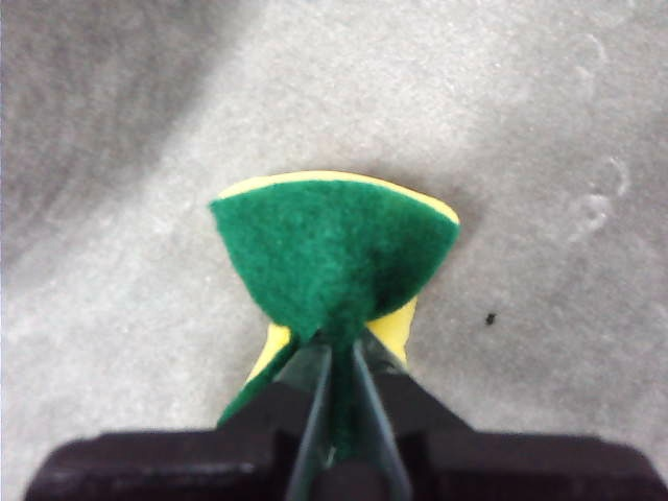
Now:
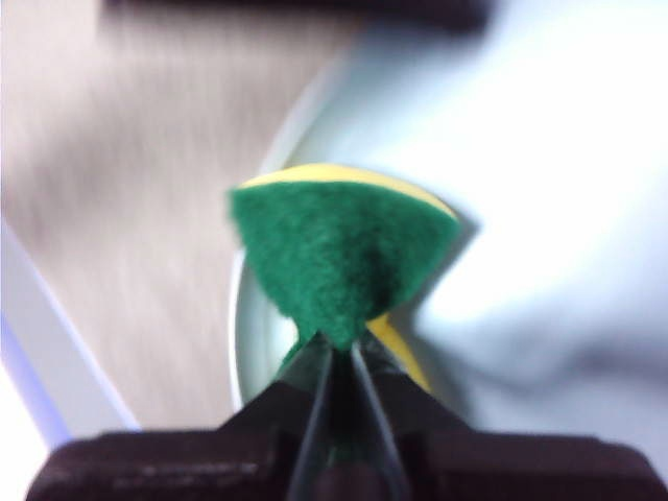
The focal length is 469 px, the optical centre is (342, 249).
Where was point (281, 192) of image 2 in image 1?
moved
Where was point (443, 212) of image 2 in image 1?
moved
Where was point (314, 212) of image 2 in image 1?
moved
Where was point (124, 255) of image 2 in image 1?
out of view
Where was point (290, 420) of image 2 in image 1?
on the gripper
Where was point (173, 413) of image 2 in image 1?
out of view
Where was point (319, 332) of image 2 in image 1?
on the gripper
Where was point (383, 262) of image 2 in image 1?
moved
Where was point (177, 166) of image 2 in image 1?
out of view
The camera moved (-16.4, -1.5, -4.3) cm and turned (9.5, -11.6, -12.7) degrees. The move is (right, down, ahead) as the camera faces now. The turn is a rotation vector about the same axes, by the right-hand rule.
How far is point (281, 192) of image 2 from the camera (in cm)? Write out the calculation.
Same point in image 1: it moved, so can't triangulate
Depth ≈ 15.5 cm
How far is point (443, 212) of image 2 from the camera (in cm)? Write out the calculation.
Same point in image 1: it moved, so can't triangulate
Depth ≈ 17.5 cm
